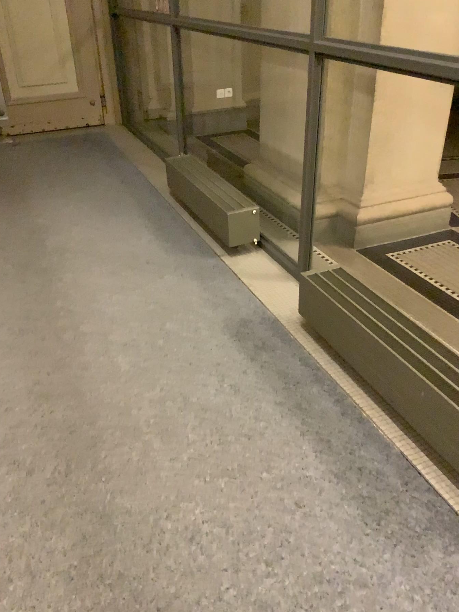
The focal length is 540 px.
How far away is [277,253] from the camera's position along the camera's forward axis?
3.03 metres

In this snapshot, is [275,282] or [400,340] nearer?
[400,340]

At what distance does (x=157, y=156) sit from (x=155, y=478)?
3.67 meters

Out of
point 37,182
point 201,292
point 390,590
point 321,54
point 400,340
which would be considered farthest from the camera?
point 37,182

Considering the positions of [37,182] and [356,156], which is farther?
[37,182]

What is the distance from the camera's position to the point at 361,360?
82.5 inches

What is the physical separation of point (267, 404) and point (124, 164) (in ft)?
10.8

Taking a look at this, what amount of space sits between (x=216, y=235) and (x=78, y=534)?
6.77 ft

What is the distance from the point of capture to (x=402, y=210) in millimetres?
3308

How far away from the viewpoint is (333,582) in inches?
57.8

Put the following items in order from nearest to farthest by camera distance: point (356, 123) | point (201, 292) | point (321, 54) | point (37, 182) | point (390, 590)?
point (390, 590), point (321, 54), point (201, 292), point (356, 123), point (37, 182)

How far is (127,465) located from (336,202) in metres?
2.17

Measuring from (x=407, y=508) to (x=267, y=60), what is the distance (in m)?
2.57

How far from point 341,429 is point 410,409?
0.82ft

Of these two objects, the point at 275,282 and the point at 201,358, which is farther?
the point at 275,282

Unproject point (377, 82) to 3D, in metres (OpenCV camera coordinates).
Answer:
(0.80, -1.20, 2.89)

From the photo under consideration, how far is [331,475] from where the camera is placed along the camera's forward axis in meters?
1.77

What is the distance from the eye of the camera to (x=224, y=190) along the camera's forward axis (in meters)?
3.34

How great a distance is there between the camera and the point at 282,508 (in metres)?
1.66

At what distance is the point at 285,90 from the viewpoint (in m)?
3.20

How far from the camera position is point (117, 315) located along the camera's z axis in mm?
2644

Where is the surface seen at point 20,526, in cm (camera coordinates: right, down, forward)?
(-63, 66, 163)

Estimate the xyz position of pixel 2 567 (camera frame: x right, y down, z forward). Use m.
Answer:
(-0.64, 0.73, 1.53)
